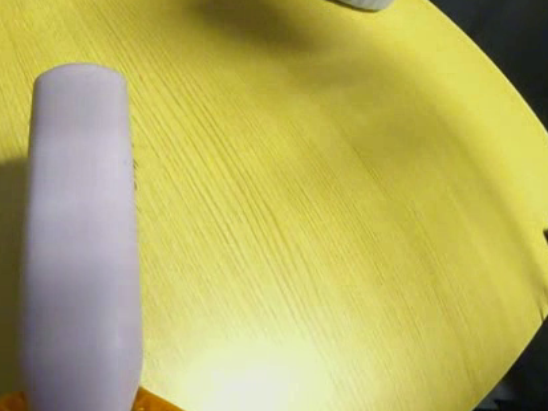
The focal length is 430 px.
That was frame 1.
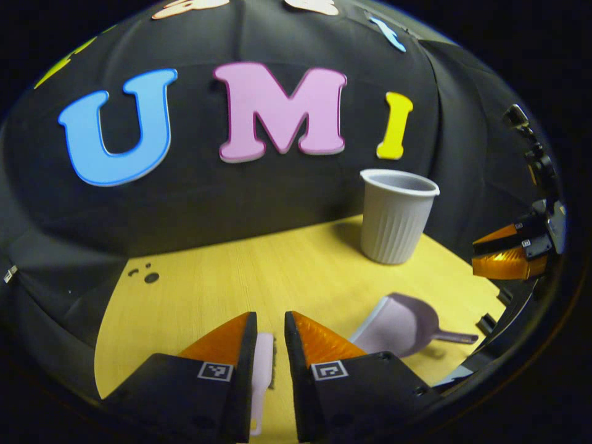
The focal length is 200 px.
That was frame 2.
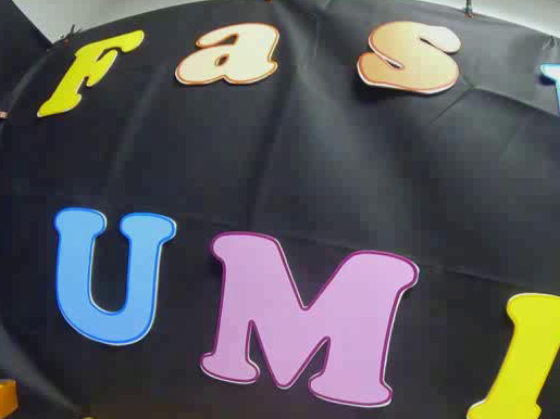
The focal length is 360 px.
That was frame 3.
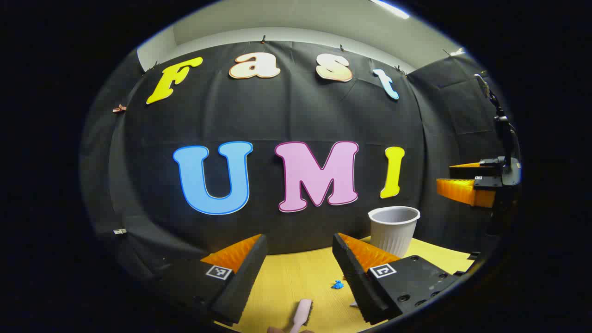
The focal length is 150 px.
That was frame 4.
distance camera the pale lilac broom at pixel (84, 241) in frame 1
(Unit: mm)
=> about 104 millimeters
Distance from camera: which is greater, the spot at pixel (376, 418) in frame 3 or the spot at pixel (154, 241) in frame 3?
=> the spot at pixel (154, 241) in frame 3
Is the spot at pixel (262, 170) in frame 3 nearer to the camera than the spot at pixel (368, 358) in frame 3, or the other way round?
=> the spot at pixel (368, 358) in frame 3
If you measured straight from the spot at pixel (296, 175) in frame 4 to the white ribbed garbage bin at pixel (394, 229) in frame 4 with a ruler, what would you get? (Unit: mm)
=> about 421 millimeters
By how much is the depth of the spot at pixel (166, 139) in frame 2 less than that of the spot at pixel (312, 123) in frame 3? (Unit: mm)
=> 298 millimeters
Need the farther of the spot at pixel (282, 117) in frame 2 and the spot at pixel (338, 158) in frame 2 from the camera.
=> the spot at pixel (338, 158) in frame 2
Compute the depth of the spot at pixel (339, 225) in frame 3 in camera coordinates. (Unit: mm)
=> about 586 millimeters
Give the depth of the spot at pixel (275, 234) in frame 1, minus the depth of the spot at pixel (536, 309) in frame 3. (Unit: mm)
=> -232 millimeters
